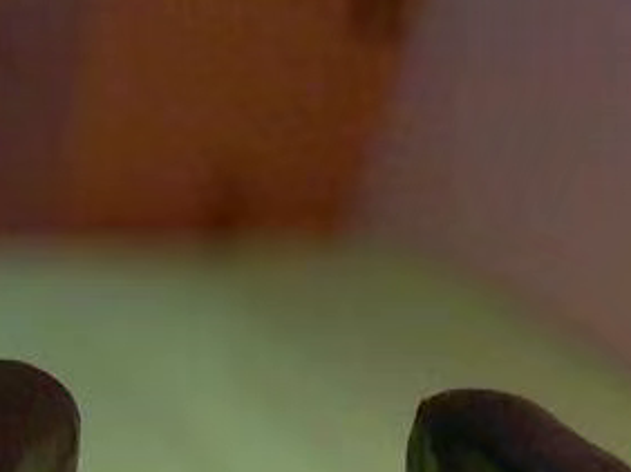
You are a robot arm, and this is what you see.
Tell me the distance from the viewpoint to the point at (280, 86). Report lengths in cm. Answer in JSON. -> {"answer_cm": 75.9}
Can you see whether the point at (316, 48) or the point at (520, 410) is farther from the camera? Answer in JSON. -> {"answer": "point at (316, 48)"}
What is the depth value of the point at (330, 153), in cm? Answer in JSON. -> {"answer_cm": 83.6}
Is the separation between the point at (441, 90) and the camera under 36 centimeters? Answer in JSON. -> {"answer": false}
